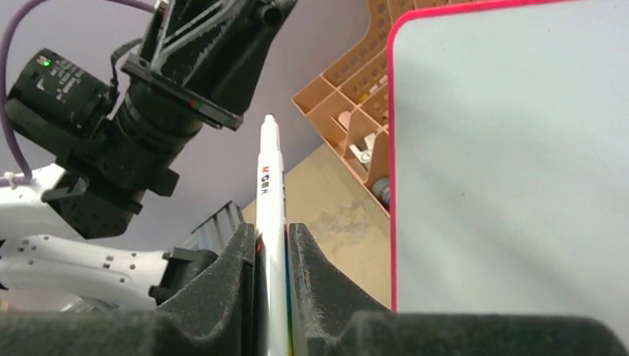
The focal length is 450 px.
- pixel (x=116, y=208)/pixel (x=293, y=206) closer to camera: Pixel (x=116, y=208).
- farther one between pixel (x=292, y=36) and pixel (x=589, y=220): Pixel (x=292, y=36).
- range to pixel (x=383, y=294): 50.9 cm.
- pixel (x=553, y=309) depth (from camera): 27.7 cm.
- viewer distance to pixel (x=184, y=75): 25.0 cm.
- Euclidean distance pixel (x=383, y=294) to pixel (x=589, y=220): 28.7 cm.
